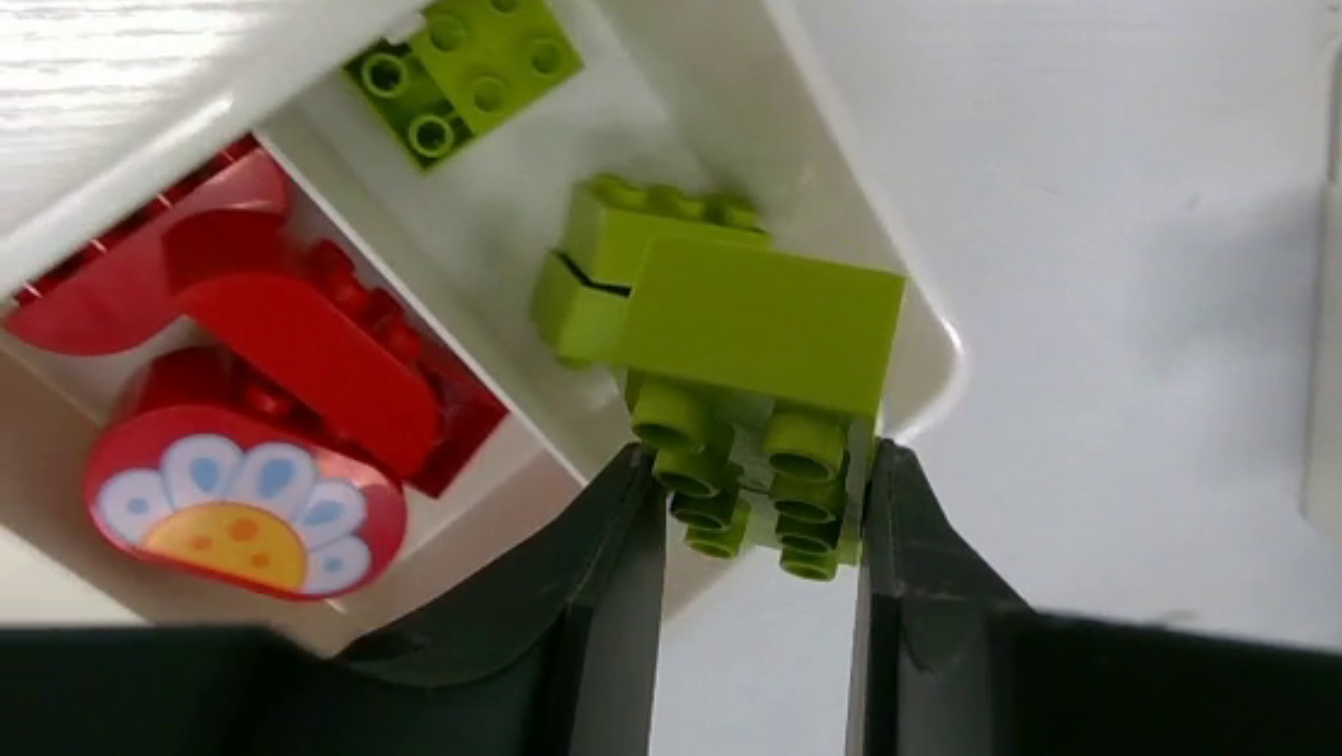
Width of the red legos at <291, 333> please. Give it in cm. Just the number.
2.5
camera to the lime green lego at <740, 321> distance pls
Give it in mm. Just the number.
111
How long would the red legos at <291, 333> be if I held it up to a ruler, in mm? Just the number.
63
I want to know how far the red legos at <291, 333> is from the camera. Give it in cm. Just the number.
18.4
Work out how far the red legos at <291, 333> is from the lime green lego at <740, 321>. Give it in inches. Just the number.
4.6
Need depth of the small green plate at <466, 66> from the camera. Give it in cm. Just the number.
21.7
